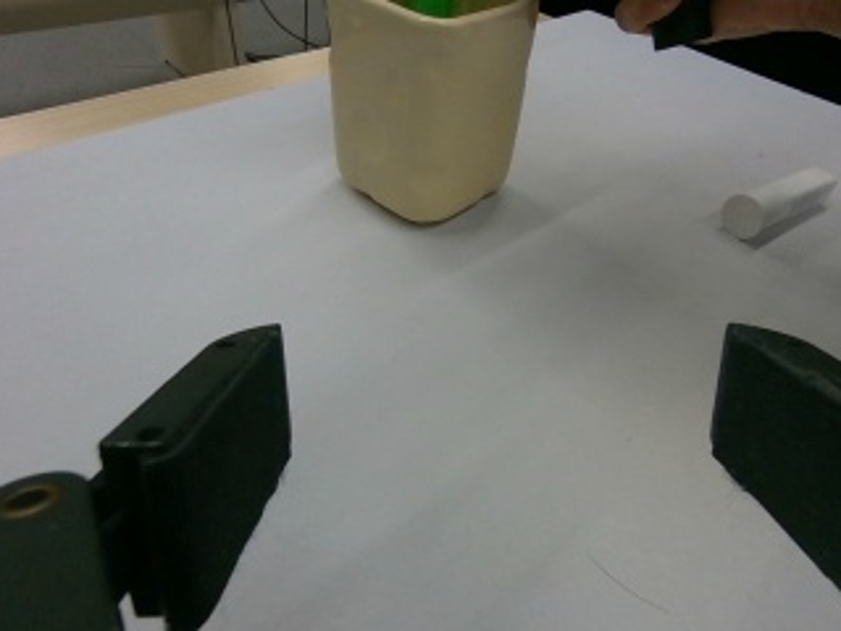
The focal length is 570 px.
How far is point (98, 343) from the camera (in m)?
0.238
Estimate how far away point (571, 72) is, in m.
0.505
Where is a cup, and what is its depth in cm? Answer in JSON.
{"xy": [434, 109], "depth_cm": 26.1}
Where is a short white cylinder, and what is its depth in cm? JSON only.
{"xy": [779, 201], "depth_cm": 33.3}
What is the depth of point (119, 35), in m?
2.093
